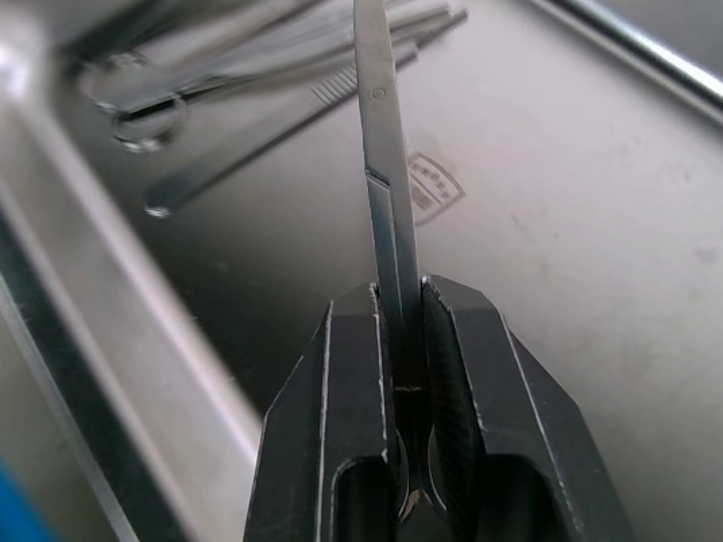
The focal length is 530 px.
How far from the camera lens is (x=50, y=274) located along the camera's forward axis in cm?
12.8

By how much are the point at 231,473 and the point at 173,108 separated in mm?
116

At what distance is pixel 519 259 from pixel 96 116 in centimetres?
13.6

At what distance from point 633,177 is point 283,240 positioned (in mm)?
98

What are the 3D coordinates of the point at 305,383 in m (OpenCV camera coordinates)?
(-0.007, 0.014, 0.067)

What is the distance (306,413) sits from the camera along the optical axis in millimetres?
63

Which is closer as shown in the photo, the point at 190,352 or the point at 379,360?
the point at 379,360

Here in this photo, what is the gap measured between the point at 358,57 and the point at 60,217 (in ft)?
0.30

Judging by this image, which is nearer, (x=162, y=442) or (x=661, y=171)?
(x=162, y=442)

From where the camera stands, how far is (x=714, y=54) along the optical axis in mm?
155

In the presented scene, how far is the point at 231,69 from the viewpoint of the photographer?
0.572ft

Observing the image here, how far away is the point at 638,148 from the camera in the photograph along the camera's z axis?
0.15m

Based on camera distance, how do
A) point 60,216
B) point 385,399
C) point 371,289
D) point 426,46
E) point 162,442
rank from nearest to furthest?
point 385,399
point 371,289
point 162,442
point 60,216
point 426,46

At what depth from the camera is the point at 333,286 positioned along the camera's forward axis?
5.35 inches

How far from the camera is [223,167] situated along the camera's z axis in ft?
0.51

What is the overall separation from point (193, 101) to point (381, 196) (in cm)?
9.9

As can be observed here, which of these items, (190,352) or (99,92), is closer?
(190,352)

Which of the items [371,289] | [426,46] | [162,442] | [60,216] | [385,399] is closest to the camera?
[385,399]

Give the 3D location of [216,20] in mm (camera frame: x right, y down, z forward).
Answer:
(-52, -89, 184)

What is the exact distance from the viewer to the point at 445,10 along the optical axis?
0.18m

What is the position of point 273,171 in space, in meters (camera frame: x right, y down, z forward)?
(-0.027, -0.030, 0.156)

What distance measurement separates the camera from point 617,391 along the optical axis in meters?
0.12

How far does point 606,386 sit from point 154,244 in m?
0.12
